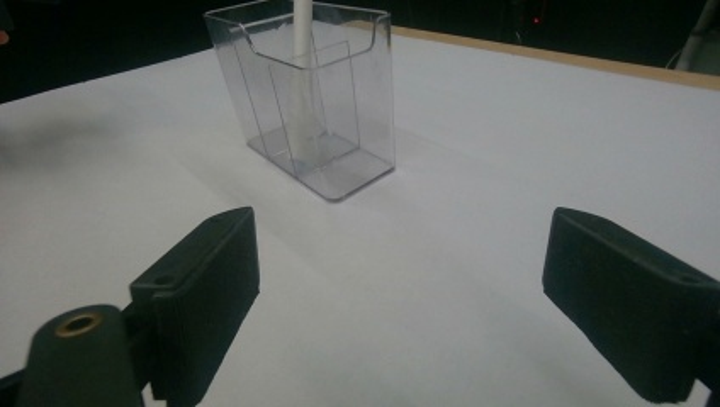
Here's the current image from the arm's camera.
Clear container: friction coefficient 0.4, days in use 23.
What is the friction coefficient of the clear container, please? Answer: It is 0.4.
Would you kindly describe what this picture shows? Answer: Two dark gripper fingers are open over a white tabletop, with a clear plastic container holding a white stick standing beyond them.
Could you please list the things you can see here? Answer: Clear container, white stick, white tabletop, dark gripper fingers
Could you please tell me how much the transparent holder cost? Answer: I'm sorry, but the photo can't tell me what it cost.
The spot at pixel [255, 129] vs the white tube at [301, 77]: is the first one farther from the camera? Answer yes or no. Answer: Yes
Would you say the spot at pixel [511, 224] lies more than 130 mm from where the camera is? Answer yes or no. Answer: Yes
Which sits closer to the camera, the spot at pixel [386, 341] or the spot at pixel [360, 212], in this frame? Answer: Pretty sure it's the spot at pixel [386, 341].
